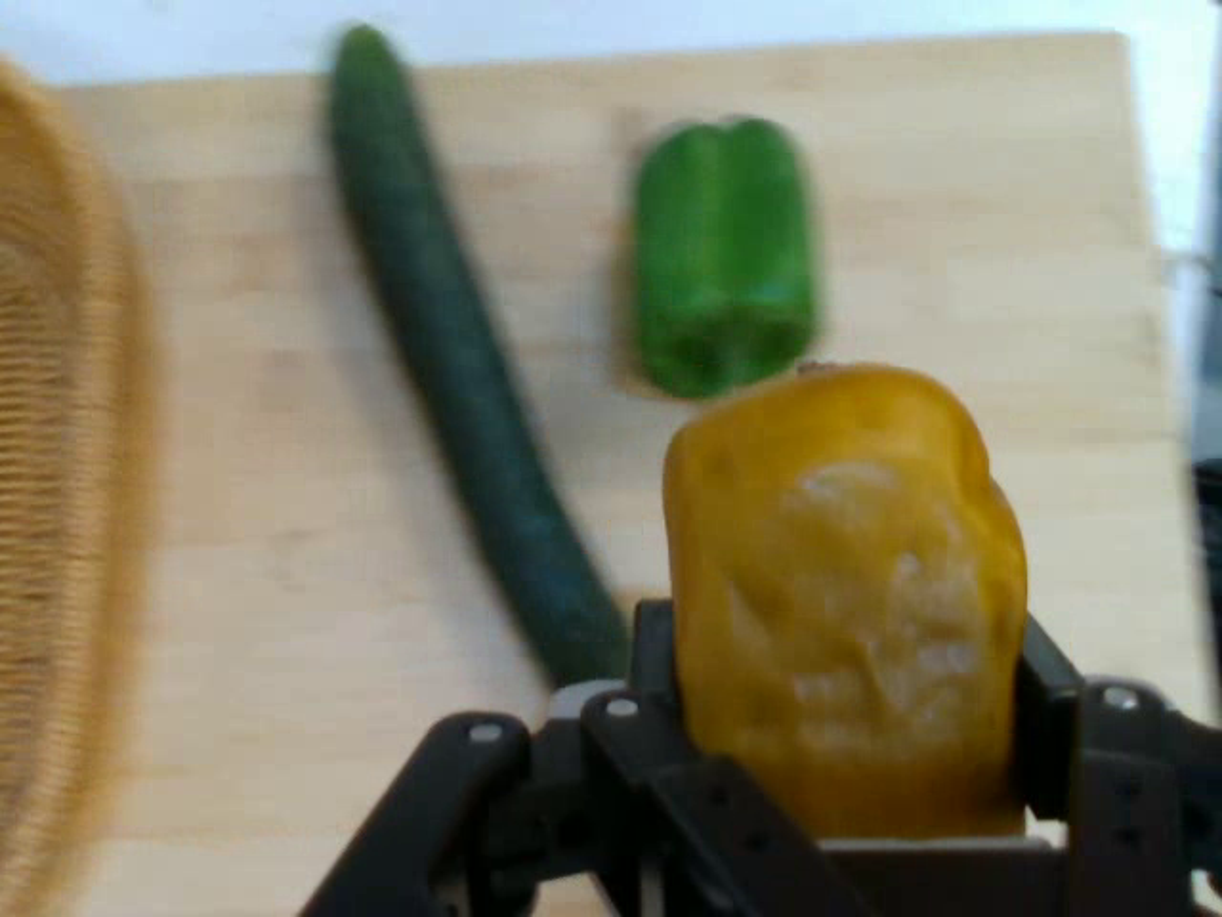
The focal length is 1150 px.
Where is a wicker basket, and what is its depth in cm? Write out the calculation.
Pixel: (48, 572)
Opposite edges: (80, 146), (80, 875)
Size in the image = 875 - 146 = 729 px
Actual size ~ 23.4 cm
Distance = focal length * actual size / size in the image = 1150 * 23.4 / 729 = 36.9 cm
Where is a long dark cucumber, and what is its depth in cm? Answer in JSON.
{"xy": [461, 409], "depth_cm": 37.7}
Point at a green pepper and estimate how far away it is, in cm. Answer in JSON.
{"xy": [722, 253], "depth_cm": 35.3}
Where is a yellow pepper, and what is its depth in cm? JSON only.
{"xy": [846, 591], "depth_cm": 13.8}
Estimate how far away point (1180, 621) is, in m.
0.376
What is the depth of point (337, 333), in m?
0.422
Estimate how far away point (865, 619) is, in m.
0.138
